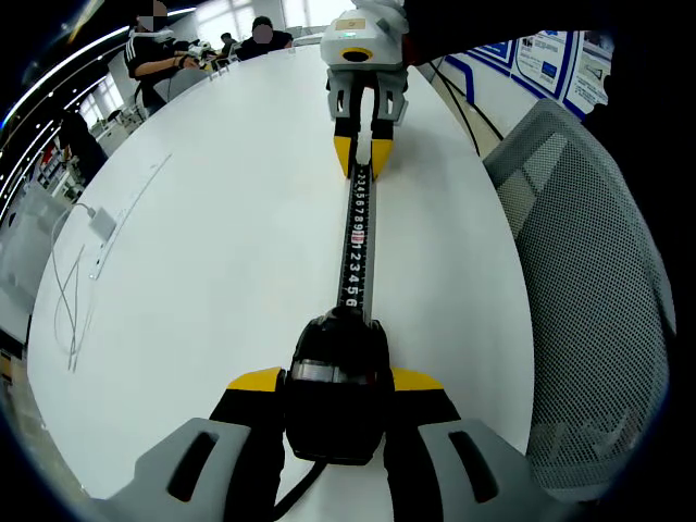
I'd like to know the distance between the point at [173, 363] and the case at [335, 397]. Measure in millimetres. 183
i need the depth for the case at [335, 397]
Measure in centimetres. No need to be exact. 8
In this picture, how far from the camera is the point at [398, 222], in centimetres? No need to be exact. 22
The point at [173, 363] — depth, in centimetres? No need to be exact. 16
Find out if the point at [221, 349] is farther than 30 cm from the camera no
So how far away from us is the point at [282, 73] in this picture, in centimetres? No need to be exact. 57
